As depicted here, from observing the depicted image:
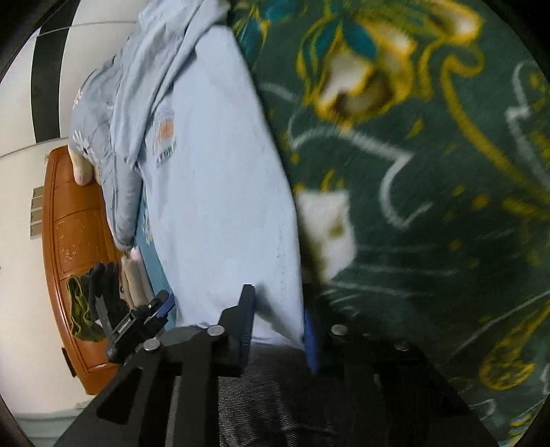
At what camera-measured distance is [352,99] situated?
0.241 ft

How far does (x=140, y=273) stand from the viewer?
0.561 metres

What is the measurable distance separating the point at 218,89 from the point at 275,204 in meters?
0.105

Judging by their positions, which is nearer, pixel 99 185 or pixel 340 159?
pixel 340 159

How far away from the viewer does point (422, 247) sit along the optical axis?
68 mm

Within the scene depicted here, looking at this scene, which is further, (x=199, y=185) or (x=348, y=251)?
(x=199, y=185)

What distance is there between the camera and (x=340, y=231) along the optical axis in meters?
0.095

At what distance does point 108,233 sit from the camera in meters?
1.005

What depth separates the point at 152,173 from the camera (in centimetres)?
27.3

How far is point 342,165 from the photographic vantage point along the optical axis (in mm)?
86

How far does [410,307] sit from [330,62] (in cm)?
11.9

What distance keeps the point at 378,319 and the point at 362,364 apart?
35 mm

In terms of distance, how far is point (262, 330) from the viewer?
0.141 metres

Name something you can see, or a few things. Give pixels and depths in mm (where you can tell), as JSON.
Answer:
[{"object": "dark green floral blanket", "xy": [429, 172], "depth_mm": 60}, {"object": "wooden headboard", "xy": [72, 240]}]

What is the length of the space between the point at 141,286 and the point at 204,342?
0.614 meters

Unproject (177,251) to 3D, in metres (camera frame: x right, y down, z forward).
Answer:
(-0.128, 0.020, 0.257)

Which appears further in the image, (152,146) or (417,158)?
(152,146)

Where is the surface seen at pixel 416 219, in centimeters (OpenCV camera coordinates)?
(5.4, -0.7, 6.8)
